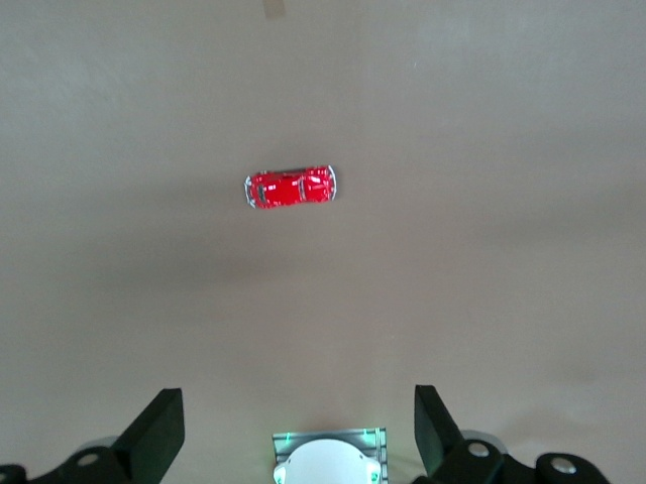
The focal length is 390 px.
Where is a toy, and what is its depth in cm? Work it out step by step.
Pixel: (292, 188)
Edges: (246, 192), (336, 182)
Span in pixels = sqrt((336 - 246)^2 + (192 - 182)^2) = 91 px
Real span: about 11.8 cm
Depth = focal length * real span / span in pixels = 390 * 11.8 / 91 = 50.6 cm
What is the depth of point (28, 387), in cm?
63.3
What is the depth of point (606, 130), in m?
0.487
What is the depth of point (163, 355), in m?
0.610
